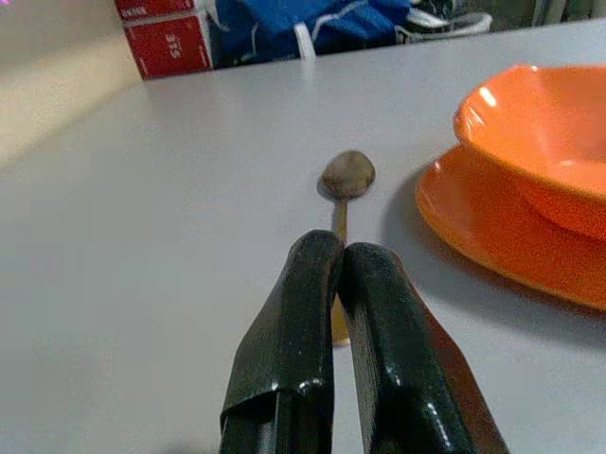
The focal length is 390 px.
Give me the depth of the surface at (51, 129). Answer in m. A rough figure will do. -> 0.55 metres
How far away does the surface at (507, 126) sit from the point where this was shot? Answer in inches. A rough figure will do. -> 10 inches
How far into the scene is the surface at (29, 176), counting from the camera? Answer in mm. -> 419 millimetres
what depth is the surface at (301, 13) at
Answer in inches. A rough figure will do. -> 27 inches
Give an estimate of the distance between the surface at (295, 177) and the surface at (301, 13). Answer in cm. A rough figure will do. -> 50 centimetres
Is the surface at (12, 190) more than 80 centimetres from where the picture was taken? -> no
